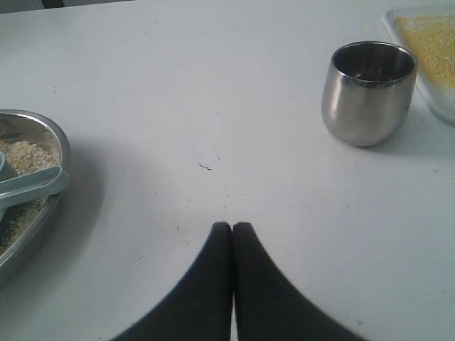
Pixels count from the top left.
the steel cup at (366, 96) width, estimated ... 2.8 inches.
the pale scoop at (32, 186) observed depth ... 10.5 inches.
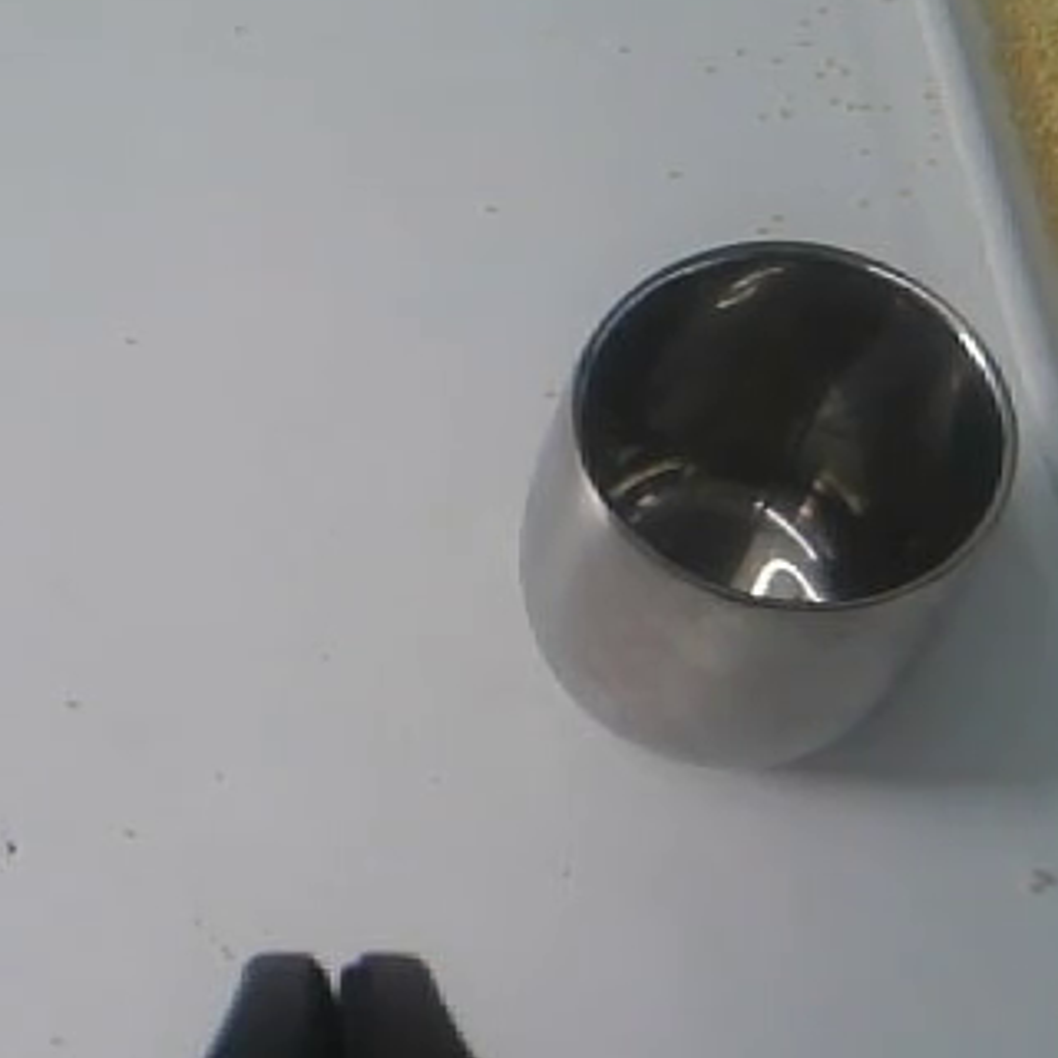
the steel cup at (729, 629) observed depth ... 9.8 inches.
